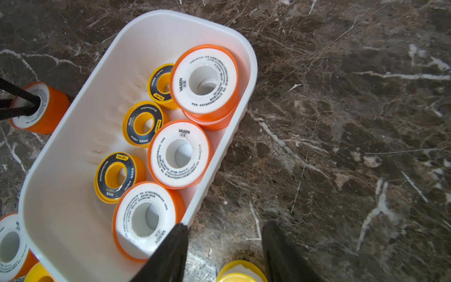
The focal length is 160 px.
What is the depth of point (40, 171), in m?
0.157
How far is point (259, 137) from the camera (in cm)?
19.0
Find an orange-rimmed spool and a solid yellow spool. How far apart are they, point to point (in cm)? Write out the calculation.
Orange-rimmed spool: at (204, 88), depth ~ 17.3 cm
Solid yellow spool: at (38, 271), depth ~ 17.2 cm
Difference in the image plane ~ 26.0 cm
Depth difference = 17.3 - 17.2 = 0.1 cm
Distance = sqrt(difference in the image plane**2 + depth difference**2) = sqrt(26.0**2 + 0.1**2) = 26.0 cm
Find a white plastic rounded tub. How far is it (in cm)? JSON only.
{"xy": [66, 218], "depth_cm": 16.9}
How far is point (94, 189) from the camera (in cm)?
20.5
